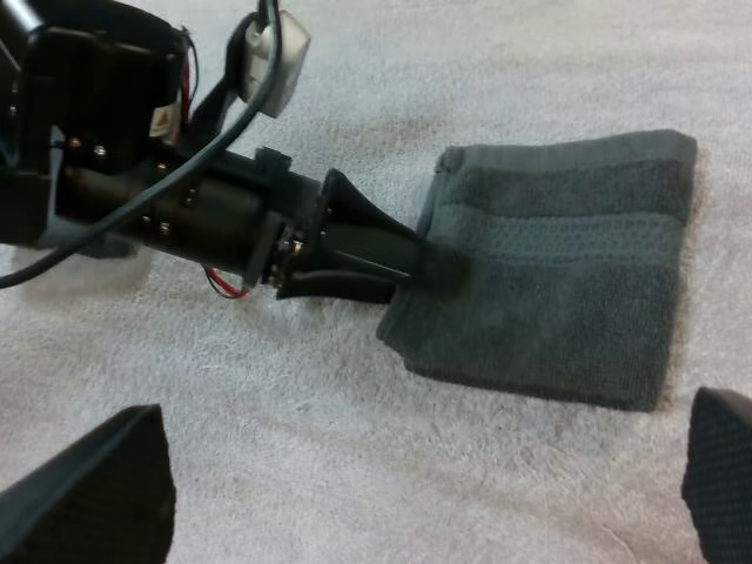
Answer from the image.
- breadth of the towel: 14.3 centimetres
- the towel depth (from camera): 39.6 centimetres
